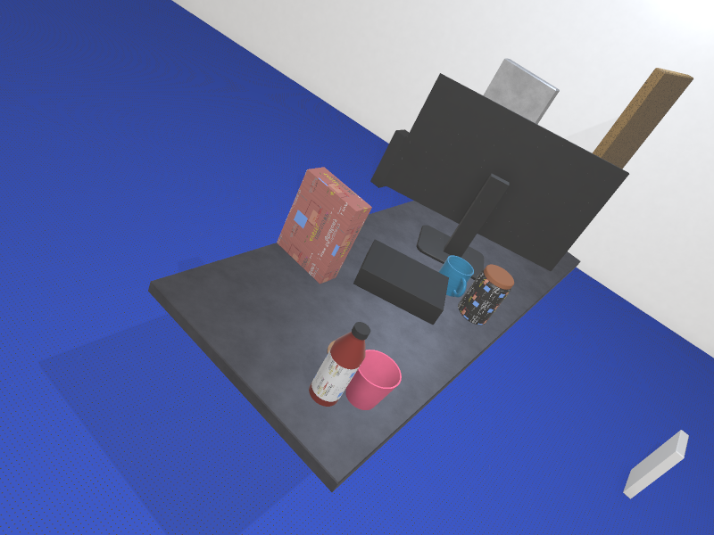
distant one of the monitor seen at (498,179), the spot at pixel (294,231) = the monitor seen at (498,179)
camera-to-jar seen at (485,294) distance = 4.4 feet
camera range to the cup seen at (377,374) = 3.5 feet
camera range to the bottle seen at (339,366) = 3.1 feet
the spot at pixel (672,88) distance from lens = 6.8 feet
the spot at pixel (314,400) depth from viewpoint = 3.3 feet
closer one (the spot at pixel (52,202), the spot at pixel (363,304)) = the spot at pixel (363,304)
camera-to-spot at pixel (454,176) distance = 5.0 feet
